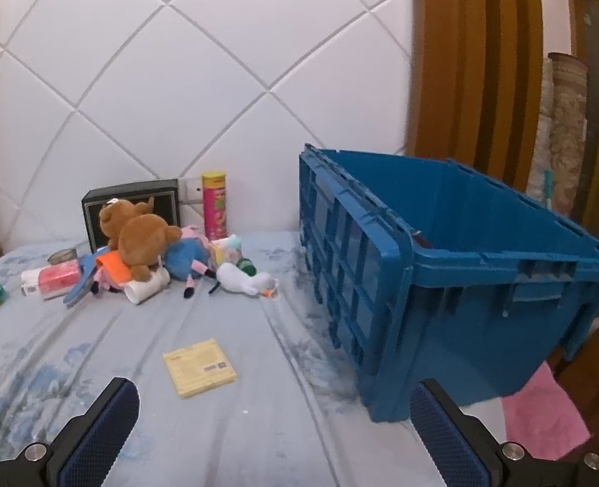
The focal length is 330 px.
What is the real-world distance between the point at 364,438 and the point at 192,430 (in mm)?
245

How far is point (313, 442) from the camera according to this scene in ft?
1.286

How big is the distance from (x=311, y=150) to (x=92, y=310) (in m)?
0.594

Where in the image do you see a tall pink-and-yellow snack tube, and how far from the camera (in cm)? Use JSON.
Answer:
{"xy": [215, 211], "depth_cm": 89.6}

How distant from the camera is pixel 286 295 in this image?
28.18 inches

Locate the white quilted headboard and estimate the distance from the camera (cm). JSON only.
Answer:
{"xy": [175, 52], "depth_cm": 79.3}

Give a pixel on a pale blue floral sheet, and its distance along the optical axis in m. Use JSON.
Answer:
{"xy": [227, 454], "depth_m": 0.364}

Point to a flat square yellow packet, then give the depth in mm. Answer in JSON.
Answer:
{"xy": [199, 365], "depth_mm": 495}

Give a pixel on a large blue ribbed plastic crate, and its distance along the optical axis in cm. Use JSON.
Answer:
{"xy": [457, 288], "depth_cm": 29.7}

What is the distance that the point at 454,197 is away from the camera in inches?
30.50

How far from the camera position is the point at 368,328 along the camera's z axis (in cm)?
34.0

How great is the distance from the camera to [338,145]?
99.5 cm

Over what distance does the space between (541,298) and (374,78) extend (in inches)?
32.33

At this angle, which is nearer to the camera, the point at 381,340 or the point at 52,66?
the point at 381,340

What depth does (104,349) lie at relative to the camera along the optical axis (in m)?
0.514

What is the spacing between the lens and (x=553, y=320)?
375 mm

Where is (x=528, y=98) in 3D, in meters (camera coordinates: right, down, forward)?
(0.772, -0.511, 0.839)

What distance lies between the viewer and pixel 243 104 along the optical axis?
35.34 inches

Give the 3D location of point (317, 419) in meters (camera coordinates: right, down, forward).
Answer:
(0.030, 0.252, 0.430)

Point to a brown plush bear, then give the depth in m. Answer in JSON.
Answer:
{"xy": [139, 237], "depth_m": 0.634}

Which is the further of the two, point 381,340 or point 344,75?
point 344,75

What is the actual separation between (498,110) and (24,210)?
1615 millimetres

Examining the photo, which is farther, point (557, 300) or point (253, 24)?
point (253, 24)
